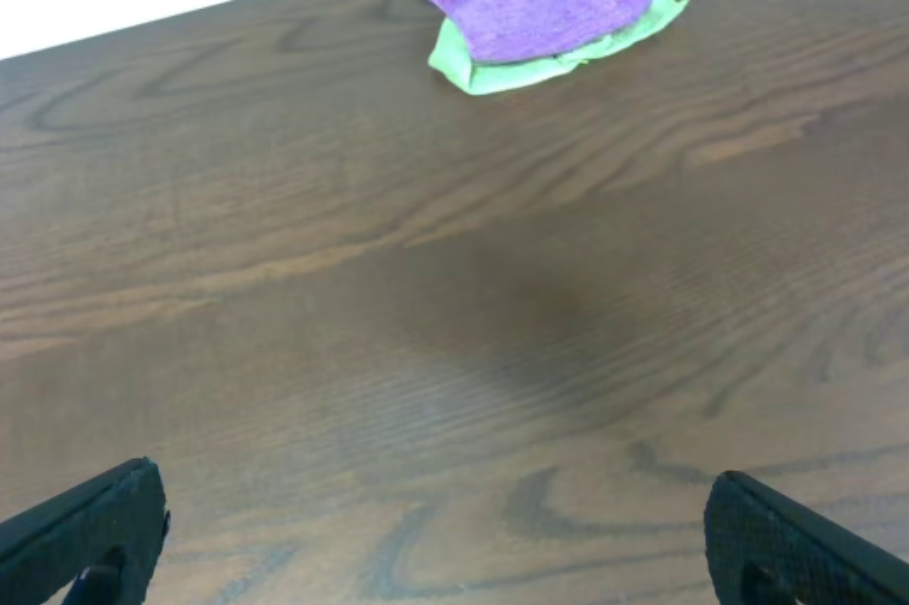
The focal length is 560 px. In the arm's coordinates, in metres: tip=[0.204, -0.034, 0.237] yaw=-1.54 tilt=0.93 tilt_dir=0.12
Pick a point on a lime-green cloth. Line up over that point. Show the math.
Lime-green cloth: at (483, 78)
Going straight down, the gripper lands at: (481, 579)
Error right in the image ≈ 0.014 m
Error up in the image ≈ 0.383 m
Image right, in the arm's axes = (cos(yaw), sin(yaw)) = (cos(-1.54), sin(-1.54)) = (0.031, -1.000)
Image up, in the arm's axes = (-sin(yaw), cos(yaw)) = (1.000, 0.031)
Move = error right × image right + error up × image up = 0.014 × (0.031, -1.000) + 0.383 × (1.000, 0.031) = (0.383, -0.002) m
New position = tip + move = (0.204, -0.034) + (0.383, -0.002) = (0.587, -0.036) m
Distance to move = √(0.383² + (-0.002)²) = 0.383 m
Lined up to begin with (within 0.02 m)? 0.383 ≥ 0.02, so no
